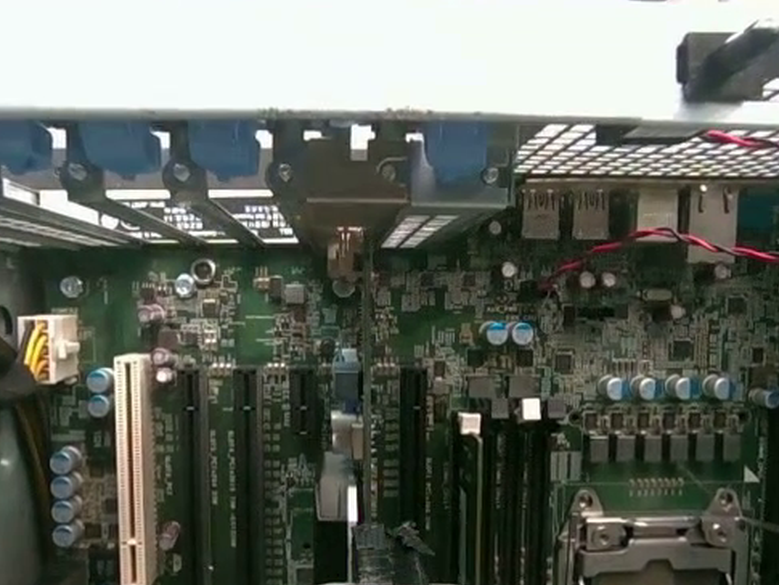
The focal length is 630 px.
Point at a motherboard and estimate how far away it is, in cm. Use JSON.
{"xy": [489, 410], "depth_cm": 22.4}
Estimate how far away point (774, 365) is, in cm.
24.2
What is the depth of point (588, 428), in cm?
24.1
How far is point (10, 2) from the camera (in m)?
0.08
